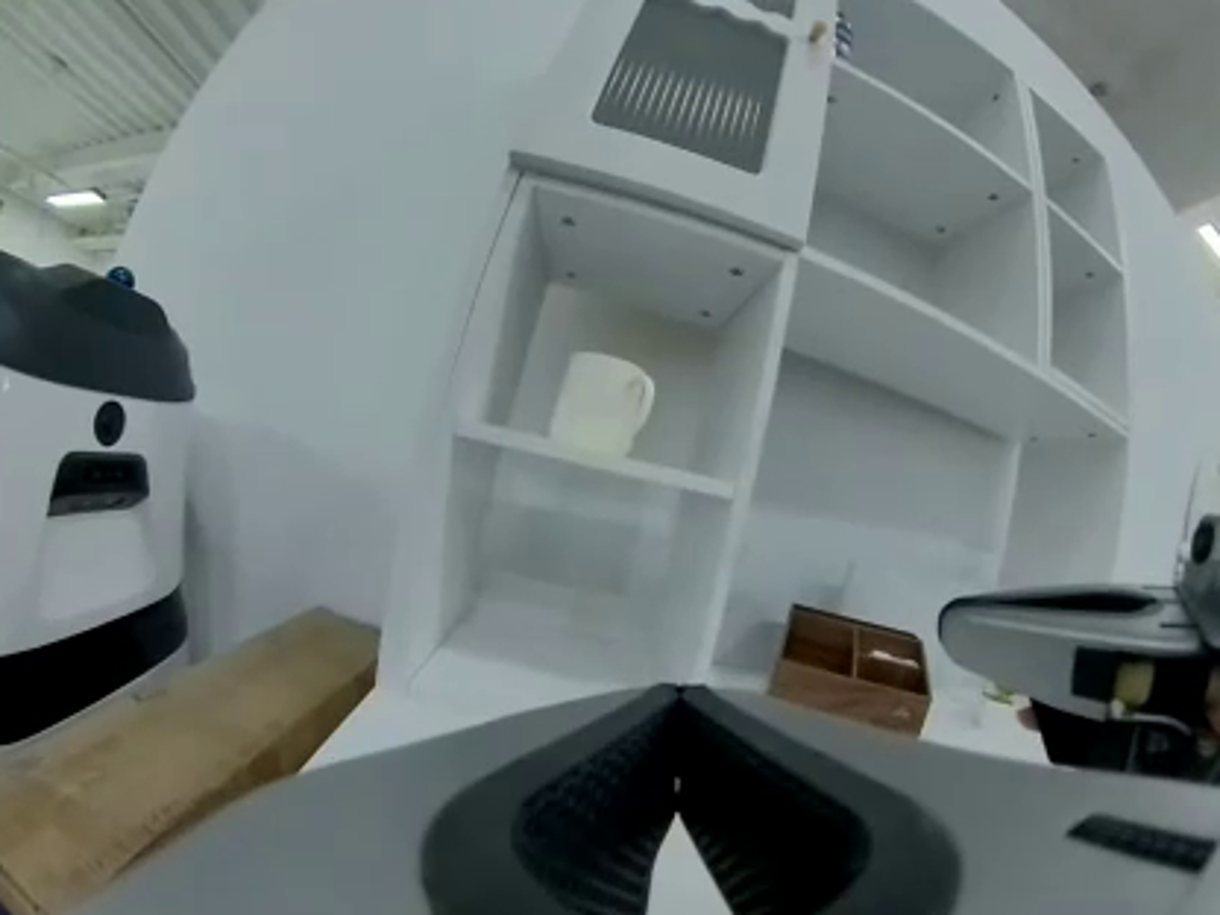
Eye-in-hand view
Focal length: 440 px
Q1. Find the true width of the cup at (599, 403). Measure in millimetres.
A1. 84

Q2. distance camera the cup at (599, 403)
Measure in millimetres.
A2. 409

